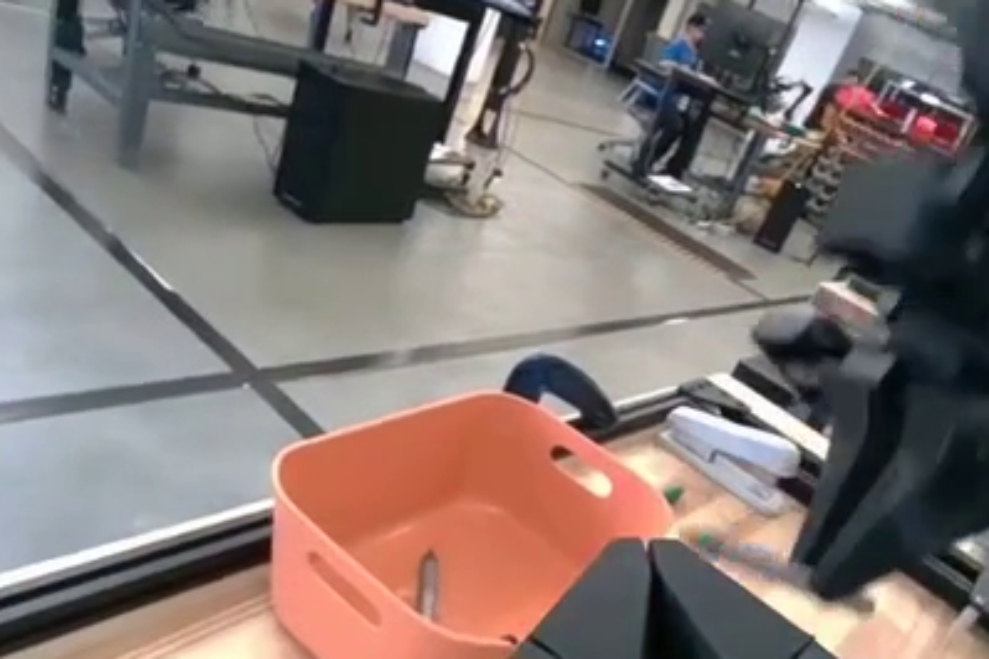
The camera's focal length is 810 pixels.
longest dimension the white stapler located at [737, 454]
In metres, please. approx. 0.105 m
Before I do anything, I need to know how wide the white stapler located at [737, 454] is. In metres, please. approx. 0.054 m
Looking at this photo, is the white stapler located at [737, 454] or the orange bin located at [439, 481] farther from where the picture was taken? the white stapler
